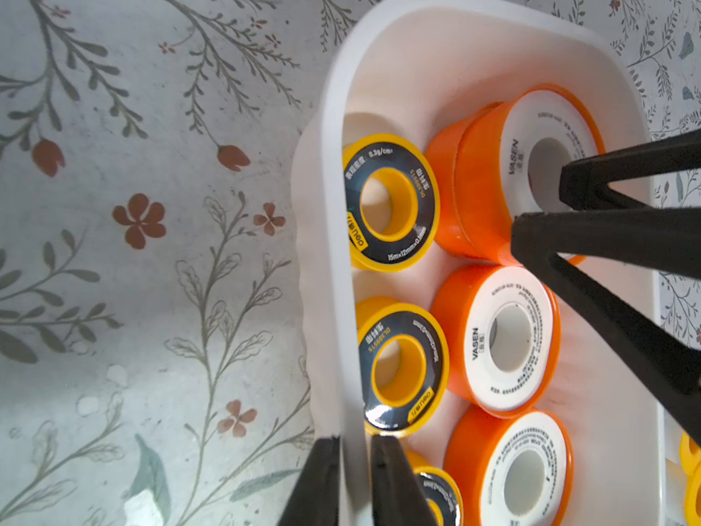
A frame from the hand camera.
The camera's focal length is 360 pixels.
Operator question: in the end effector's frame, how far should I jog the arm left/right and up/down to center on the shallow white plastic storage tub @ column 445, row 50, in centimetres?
In the end effector's frame, pointing the fingers straight at the shallow white plastic storage tub @ column 445, row 50 calls for a shift of 3.0 cm right and 9.1 cm up.
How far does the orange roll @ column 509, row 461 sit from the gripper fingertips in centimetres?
The Euclidean distance from the gripper fingertips to the orange roll @ column 509, row 461 is 11.1 cm.
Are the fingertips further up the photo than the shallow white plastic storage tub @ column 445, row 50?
No.
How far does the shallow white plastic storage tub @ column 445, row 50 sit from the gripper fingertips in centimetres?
The Euclidean distance from the gripper fingertips to the shallow white plastic storage tub is 13.3 cm.
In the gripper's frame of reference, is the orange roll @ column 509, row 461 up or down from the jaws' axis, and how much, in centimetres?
In gripper coordinates, the vertical correction needed to align with the orange roll @ column 509, row 461 is 7.3 cm down.
